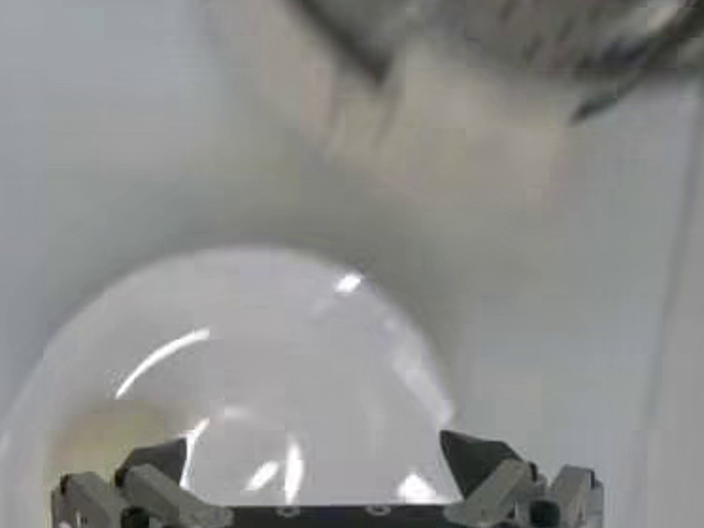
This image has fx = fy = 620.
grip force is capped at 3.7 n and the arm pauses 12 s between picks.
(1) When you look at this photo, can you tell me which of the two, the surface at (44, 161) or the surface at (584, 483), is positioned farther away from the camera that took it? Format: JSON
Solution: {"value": "surface at (44, 161)"}
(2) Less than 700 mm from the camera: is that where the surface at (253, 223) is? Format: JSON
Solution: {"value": true}
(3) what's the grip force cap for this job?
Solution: the grip force is capped at 3.7 n.
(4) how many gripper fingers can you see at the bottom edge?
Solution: two fingers
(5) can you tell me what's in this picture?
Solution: a blurry view of a shiny white round dish on a pale surface, with a shiny metallic object at the top and a dark gripper at the bottom.
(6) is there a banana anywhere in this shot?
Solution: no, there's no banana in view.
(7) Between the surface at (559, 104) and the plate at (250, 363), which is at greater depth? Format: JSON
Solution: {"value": "plate at (250, 363)"}
